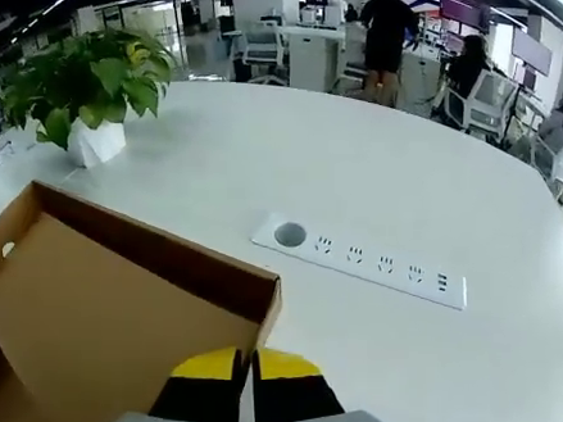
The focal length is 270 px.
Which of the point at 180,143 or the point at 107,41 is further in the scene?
the point at 180,143

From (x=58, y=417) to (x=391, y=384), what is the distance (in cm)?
28.3

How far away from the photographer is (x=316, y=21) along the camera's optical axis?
13.797 feet

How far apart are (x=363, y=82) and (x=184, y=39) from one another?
4.224 meters

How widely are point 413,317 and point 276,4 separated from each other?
529.2 centimetres

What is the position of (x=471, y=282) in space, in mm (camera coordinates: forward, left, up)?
(294, -264, -90)

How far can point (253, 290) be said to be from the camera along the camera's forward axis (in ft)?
0.463

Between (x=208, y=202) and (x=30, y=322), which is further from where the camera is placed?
(x=208, y=202)

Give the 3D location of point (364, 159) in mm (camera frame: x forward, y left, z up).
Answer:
(493, -160, 98)

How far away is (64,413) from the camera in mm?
92

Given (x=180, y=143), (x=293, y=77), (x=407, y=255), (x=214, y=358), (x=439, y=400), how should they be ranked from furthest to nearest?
(x=293, y=77), (x=180, y=143), (x=407, y=255), (x=439, y=400), (x=214, y=358)

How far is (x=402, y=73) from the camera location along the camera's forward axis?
2.194 meters

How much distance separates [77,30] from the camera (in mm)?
3511

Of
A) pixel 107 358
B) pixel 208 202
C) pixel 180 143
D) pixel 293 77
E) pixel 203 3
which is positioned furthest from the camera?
pixel 203 3

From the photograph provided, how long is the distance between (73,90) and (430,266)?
24.25 inches

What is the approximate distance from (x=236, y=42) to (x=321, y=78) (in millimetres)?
1242

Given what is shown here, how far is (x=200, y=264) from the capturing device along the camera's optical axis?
14.7 centimetres

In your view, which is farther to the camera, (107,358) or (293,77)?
(293,77)

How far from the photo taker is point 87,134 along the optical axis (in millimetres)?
421

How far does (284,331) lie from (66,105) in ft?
1.583

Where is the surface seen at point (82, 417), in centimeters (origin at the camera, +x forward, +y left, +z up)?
(9.4, 11.8, -12.6)

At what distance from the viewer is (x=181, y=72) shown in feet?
13.990

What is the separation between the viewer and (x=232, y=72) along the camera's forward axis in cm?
330.8
